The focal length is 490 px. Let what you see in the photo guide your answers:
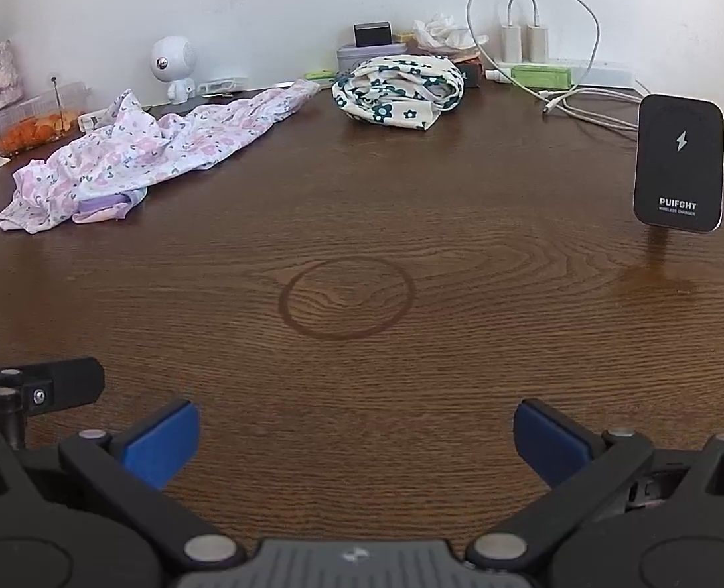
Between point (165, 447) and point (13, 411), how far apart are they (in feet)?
0.189

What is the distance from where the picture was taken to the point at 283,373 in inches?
9.44

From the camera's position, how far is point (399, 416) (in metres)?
0.211

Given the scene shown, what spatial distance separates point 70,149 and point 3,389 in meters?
0.463

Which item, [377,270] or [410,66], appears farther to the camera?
[410,66]

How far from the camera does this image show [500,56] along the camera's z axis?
67.9cm

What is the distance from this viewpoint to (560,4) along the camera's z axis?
631 millimetres

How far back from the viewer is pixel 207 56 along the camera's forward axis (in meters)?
0.791

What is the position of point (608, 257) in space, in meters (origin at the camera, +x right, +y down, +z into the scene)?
(0.156, -0.022, 0.287)

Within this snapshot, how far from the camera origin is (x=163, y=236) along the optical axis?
0.377m

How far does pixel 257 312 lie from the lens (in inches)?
11.12

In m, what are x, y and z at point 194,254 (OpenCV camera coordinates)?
(-0.122, -0.028, 0.347)

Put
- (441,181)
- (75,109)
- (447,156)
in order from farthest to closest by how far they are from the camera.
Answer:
(75,109), (447,156), (441,181)

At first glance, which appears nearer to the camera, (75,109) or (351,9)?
(351,9)

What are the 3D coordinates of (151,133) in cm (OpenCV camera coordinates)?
(-23.2, -17.6, 49.3)

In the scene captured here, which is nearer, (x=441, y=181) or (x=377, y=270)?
(x=377, y=270)

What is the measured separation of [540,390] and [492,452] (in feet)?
0.136

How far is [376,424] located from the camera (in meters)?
0.209

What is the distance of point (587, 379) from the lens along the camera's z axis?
0.212 meters

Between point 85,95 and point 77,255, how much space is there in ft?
2.257

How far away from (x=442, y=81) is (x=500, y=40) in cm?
25.4

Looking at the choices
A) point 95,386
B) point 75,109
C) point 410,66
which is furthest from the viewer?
point 75,109

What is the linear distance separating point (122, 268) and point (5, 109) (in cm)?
85.6
